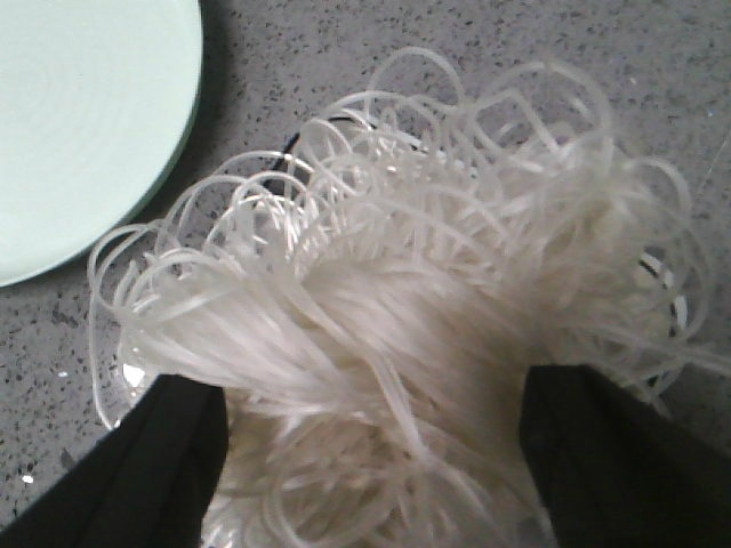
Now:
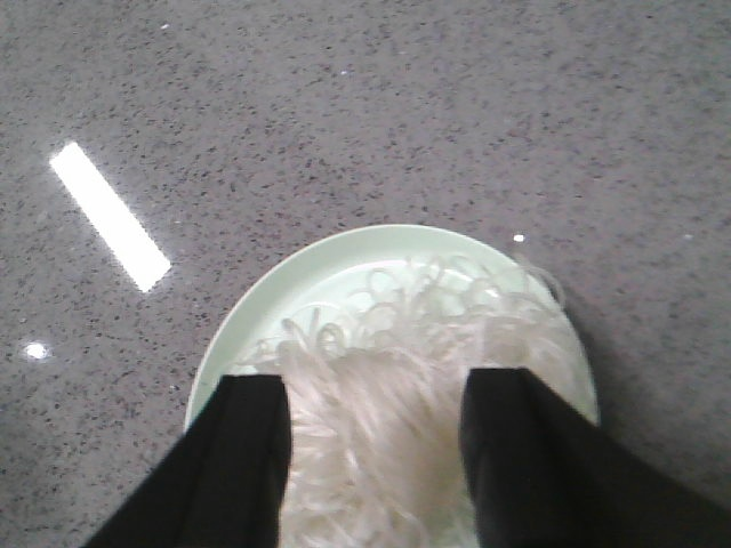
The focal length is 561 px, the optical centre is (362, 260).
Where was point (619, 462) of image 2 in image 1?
on the gripper
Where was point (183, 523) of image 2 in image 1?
on the gripper
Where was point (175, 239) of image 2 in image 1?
out of view
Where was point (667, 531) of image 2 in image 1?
on the gripper
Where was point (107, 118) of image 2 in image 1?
out of view
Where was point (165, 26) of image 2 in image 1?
out of view
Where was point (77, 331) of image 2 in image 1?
out of view
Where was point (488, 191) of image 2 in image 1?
out of view
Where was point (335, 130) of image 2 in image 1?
out of view
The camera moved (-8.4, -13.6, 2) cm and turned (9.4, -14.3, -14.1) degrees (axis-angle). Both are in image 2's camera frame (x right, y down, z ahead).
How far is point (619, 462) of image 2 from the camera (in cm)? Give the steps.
In image 1: it moves with the camera, so can't triangulate
Depth by eye ≈ 7.6 cm
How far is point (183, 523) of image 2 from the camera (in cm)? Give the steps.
In image 1: it moves with the camera, so can't triangulate
Depth by eye ≈ 7.0 cm
